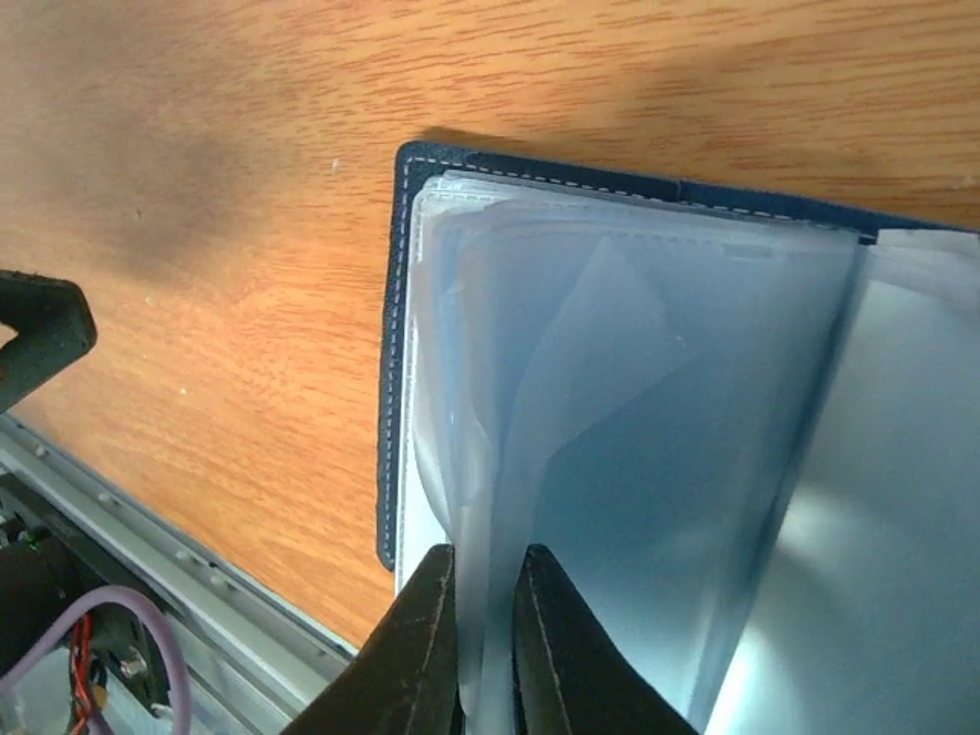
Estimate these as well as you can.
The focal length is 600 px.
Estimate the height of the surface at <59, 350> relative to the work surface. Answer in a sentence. It's 50 mm up.
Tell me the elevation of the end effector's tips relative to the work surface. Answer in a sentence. I'd estimate 30 mm.
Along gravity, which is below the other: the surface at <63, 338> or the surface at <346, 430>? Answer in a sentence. The surface at <346, 430> is lower.
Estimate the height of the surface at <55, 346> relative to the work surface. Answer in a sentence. Its height is 51 mm.
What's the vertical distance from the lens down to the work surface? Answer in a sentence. It's 95 mm up.
